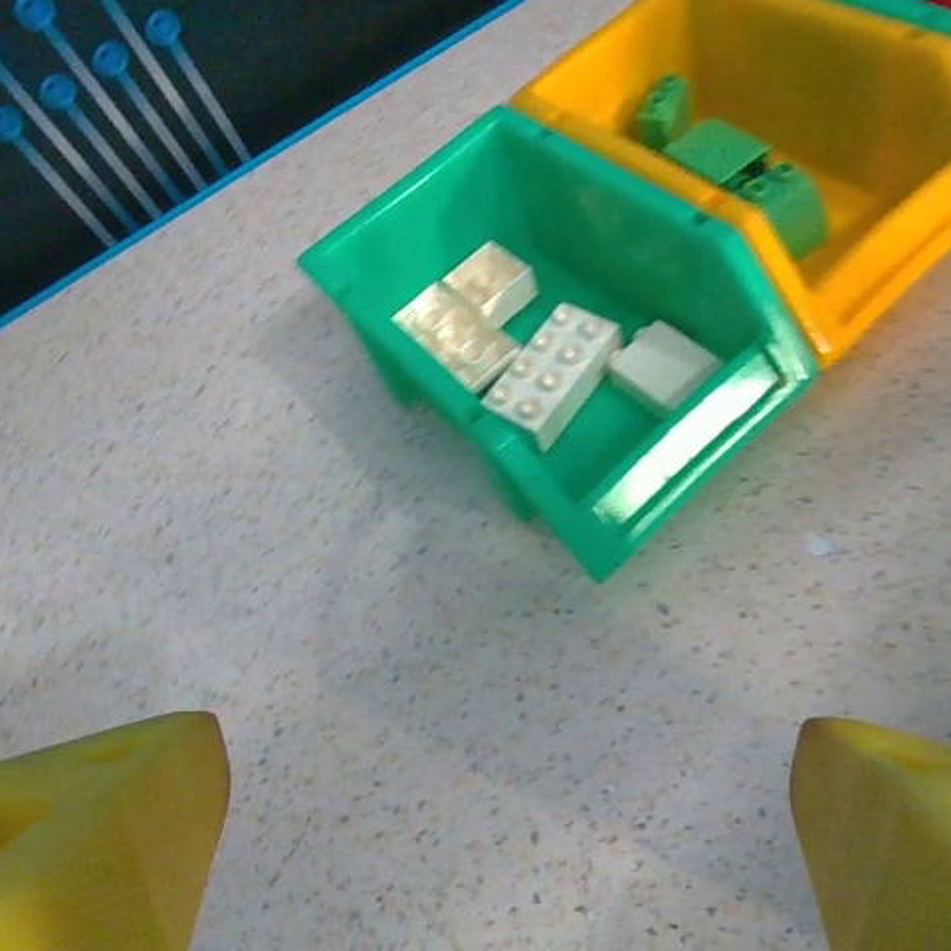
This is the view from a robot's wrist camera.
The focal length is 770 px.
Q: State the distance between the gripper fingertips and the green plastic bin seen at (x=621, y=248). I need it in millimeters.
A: 279 millimeters
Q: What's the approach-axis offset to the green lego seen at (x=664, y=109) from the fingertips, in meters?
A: 0.346 meters
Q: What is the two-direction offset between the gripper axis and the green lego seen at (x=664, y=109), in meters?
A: Right 0.075 meters, then up 0.061 meters
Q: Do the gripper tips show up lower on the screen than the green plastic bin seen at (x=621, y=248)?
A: Yes
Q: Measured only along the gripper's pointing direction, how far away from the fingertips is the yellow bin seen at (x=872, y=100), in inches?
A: 11.9 inches
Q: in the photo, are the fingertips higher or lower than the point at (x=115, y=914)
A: Higher
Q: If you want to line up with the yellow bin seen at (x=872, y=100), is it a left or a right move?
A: Right
